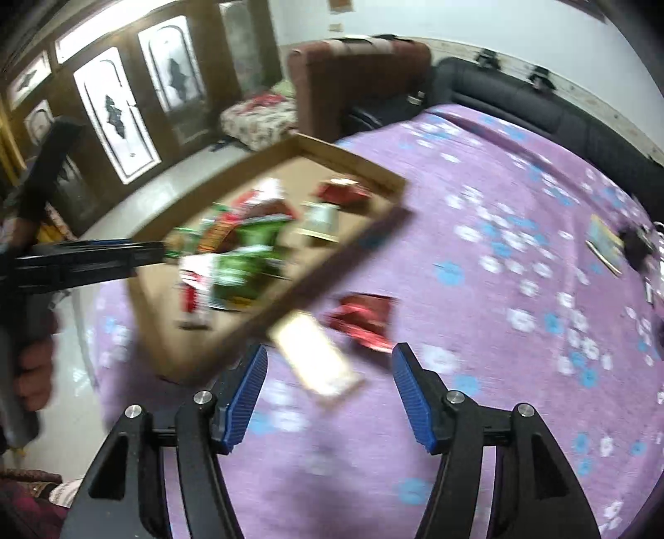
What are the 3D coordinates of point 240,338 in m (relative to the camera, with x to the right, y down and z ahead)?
(-0.071, 0.046, 0.193)

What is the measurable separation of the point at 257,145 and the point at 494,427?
2.119 metres

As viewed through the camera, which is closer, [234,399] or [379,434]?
[234,399]

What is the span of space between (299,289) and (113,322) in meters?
0.230

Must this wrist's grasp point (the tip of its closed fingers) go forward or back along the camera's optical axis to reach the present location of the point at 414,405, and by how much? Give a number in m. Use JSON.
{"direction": "back", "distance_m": 0.049}

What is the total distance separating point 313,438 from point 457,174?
365 mm

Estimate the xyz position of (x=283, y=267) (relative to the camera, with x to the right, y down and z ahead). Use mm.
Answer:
(-43, -13, 240)

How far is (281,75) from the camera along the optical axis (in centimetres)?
236.5

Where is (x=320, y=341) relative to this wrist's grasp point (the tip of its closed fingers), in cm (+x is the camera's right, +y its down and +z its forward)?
(-0.8, 0.9, 5.9)

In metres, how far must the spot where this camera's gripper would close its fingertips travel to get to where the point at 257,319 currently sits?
0.085

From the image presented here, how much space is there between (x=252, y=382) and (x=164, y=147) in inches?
122.77

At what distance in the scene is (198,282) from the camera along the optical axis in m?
0.216

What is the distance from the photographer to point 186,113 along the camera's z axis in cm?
205.1

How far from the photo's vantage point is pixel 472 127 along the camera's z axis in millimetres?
384

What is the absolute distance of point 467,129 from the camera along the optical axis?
1.286 ft

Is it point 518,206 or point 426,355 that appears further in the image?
point 518,206

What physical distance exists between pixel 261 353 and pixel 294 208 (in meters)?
0.213

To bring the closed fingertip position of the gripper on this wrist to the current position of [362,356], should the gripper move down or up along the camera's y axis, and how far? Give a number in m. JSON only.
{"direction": "down", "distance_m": 0.022}

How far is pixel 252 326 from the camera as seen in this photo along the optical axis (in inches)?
7.67

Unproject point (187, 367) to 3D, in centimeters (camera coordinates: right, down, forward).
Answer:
(-10.5, 6.5, 16.2)

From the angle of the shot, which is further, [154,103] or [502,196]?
[154,103]

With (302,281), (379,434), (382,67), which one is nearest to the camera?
(379,434)

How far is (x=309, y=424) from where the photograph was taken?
0.530 ft

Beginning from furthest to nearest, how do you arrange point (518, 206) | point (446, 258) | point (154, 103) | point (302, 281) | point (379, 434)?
point (154, 103) > point (518, 206) > point (446, 258) > point (302, 281) > point (379, 434)

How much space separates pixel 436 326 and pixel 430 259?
7.1cm

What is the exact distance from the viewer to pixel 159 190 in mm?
2014

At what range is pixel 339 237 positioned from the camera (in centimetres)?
25.7
